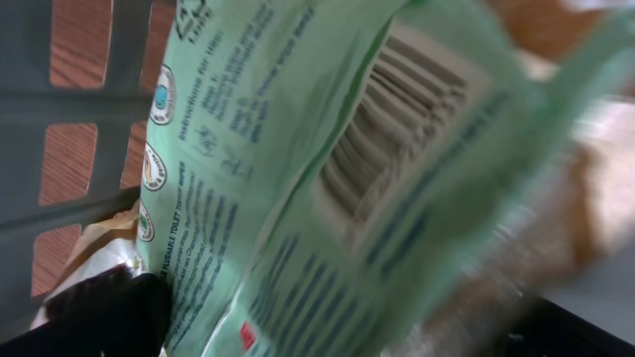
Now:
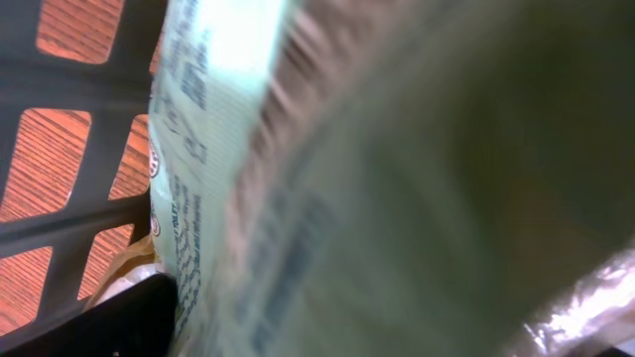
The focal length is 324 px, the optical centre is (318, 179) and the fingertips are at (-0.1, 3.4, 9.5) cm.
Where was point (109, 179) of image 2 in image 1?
[117, 174]
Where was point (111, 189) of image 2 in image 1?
[121, 181]
